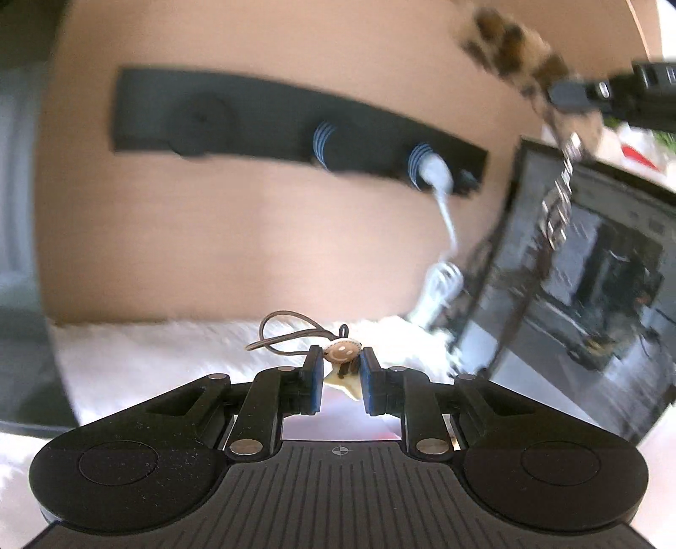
The camera depth at the small smiley-face charm seen at x=341, y=351 is 14 centimeters.
In the real scene, the white fluffy rug seen at x=178, y=351 and the surface at x=407, y=199 are separated by 34 centimeters, point to point.
In this image, the depth of the black socket strip seen at x=262, y=123 is roughly 27 centimeters.
Relative to the camera, the white fluffy rug seen at x=178, y=351 sits at a depth of 30 centimeters.
From the lens, the surface at x=407, y=199 is about 41 centimeters away.
The surface at x=259, y=193 lies at roughly 32 centimeters from the camera.
The small smiley-face charm seen at x=341, y=351 and the black socket strip seen at x=262, y=123 sit about 24 centimeters from each other.
The surface at x=204, y=308 is at a depth of 35 centimeters.
